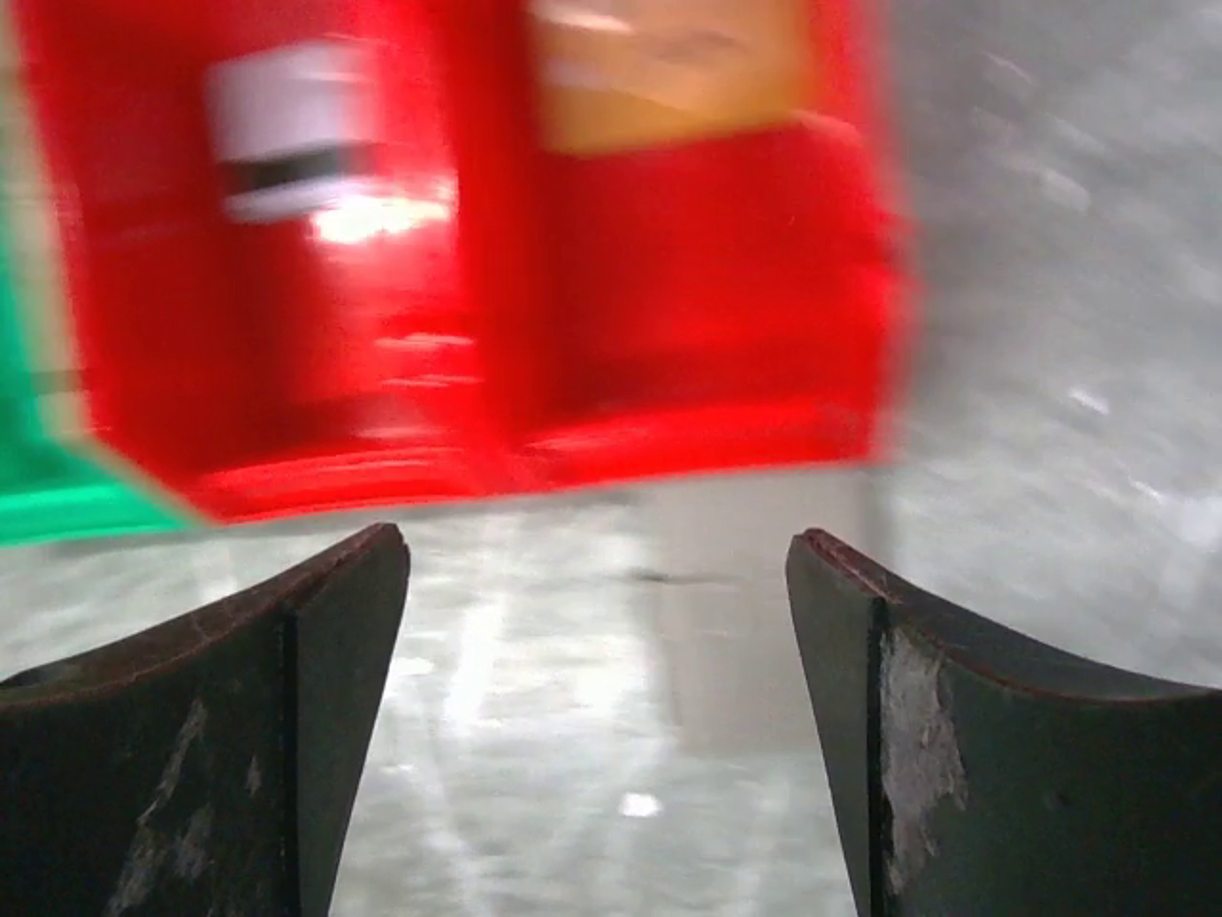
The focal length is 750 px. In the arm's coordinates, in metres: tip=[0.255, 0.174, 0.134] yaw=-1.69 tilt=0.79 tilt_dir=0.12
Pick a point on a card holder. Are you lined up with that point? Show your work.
Card holder: at (755, 612)
Going straight down, the gripper lands at: (681, 473)
Error right in the picture ≈ 0.022 m
Error up in the picture ≈ -0.055 m
Picture right, in the arm's axes = (cos(yaw), sin(yaw)) = (cos(-1.69), sin(-1.69)) = (-0.119, -0.993)
Picture up, in the arm's axes = (-sin(yaw), cos(yaw)) = (0.993, -0.119)
Move = error right × picture right + error up × picture up = 0.022 × (-0.119, -0.993) + (-0.055) × (0.993, -0.119) = (-0.057, -0.015) m
Goal = tip + move = (0.255, 0.174) + (-0.057, -0.015) = (0.198, 0.159) m
Distance to move = √((-0.057)² + (-0.015)²) = 0.059 m
Lined up (within 0.02 m)? 0.059 ≥ 0.02, so no
